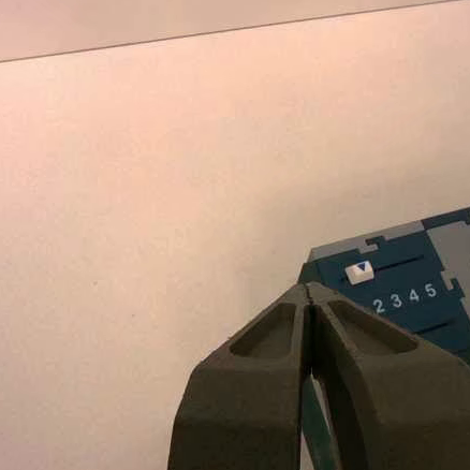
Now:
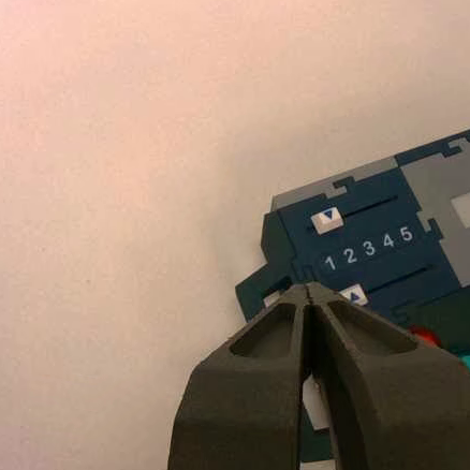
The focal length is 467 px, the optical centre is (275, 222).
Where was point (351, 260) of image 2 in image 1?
[379, 310]
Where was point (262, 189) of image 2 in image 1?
[299, 243]
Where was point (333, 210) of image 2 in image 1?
[365, 264]
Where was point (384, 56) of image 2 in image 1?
[412, 134]
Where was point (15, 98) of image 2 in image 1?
[83, 147]
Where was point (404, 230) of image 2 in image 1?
[428, 286]
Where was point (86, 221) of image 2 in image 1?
[135, 260]
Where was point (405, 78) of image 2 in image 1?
[430, 154]
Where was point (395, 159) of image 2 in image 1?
[422, 223]
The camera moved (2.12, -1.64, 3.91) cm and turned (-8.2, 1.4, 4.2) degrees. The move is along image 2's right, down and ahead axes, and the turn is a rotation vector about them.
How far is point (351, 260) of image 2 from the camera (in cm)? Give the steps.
Same point in image 1: (379, 310)
Lens distortion: small
With the camera's turn undone = (379, 310) rotated by (8.2, -1.4, -4.2) degrees = (369, 235)
Shift in y = 235 - 260 = -25 px
Pixels from centre = 235 - 222 = 13 px
Depth = (focal length * move down - pixels from centre * move ahead) / shift = (467 * (-1.64) - 13 * 3.91) / (-25) = (-765.88 - 50.83) / (-25) = -816.71 / (-25) = 32.7 cm
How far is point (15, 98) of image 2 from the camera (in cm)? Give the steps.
Same point in image 1: (83, 147)
Lens distortion: small
With the camera's turn undone = (83, 147) rotated by (8.2, -1.4, -4.2) degrees = (55, 91)
Shift in x = 55 - 15 = 40 px
Pixels from centre = 55 - 275 = -220 px
Depth = (focal length * move right - pixels from centre * move ahead) / shift = (467 * 2.12 - (-220) * 3.91) / 40 = (990.04 - (-860.2)) / 40 = 1850.24 / 40 = 46.3 cm
